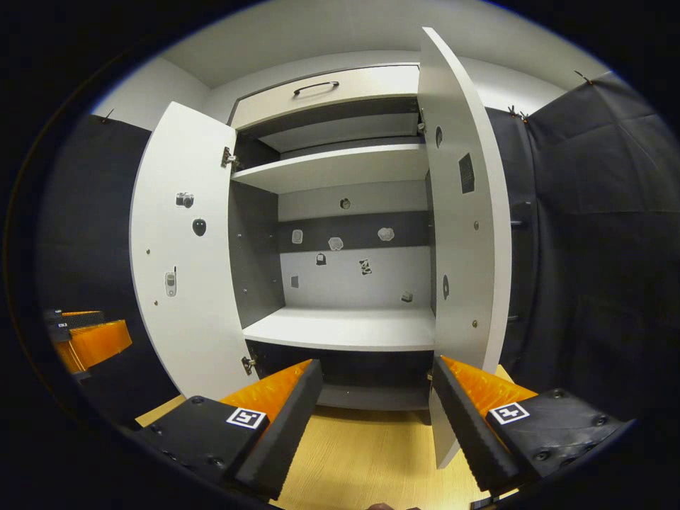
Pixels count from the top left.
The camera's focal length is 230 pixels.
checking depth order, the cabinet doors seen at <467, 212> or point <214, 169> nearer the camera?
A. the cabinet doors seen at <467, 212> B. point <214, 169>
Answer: A
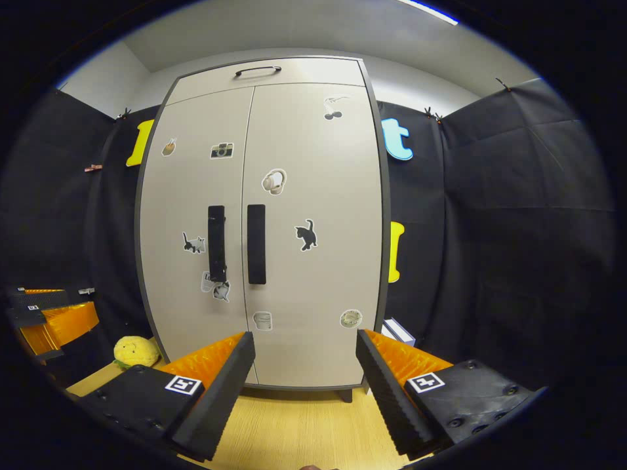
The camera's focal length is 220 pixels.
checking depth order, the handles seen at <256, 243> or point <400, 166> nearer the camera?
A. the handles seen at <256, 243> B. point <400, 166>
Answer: A
